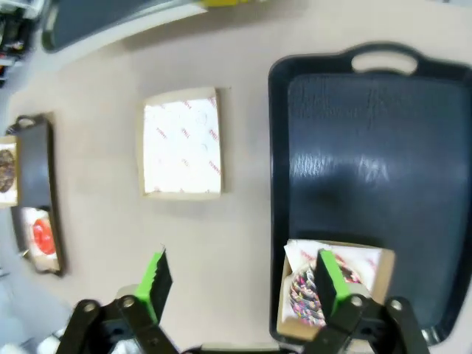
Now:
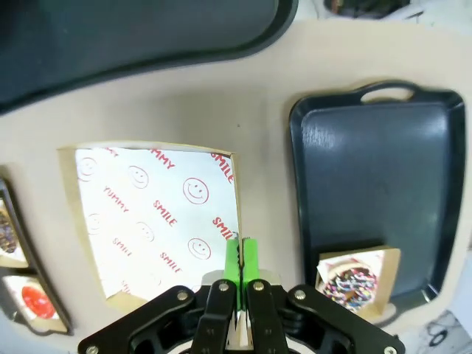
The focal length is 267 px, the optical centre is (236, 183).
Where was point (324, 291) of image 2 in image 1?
[292, 283]
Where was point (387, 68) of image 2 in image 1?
[388, 40]
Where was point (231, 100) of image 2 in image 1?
[226, 65]
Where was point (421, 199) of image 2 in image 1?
[433, 198]
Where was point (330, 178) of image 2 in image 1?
[315, 149]
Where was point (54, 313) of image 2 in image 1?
[54, 251]
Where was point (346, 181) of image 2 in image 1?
[335, 156]
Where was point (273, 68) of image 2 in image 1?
[267, 38]
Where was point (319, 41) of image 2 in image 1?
[313, 14]
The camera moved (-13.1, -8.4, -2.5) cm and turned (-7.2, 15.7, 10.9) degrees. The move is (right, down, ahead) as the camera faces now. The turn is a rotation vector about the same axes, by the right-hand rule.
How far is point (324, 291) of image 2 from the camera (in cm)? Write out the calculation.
Same point in image 1: (292, 283)
Lens distortion: too large to triangulate
Depth ≈ 36.2 cm
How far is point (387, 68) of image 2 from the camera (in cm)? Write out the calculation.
Same point in image 1: (388, 40)
Lens distortion: too large to triangulate
Depth ≈ 30.2 cm
